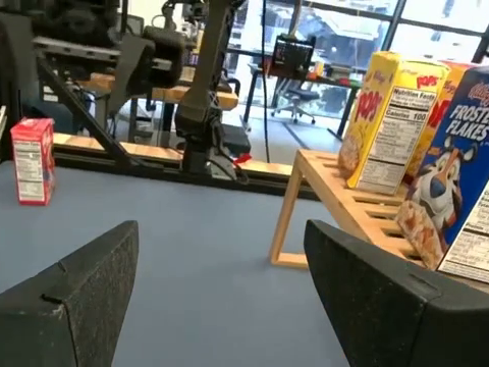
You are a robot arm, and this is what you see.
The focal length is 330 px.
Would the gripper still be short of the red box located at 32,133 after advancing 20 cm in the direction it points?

yes

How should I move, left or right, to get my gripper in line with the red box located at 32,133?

left

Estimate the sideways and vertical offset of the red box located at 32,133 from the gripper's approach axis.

left: 24.5 cm / down: 4.4 cm

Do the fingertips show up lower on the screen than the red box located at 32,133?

yes

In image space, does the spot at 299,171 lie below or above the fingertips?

above

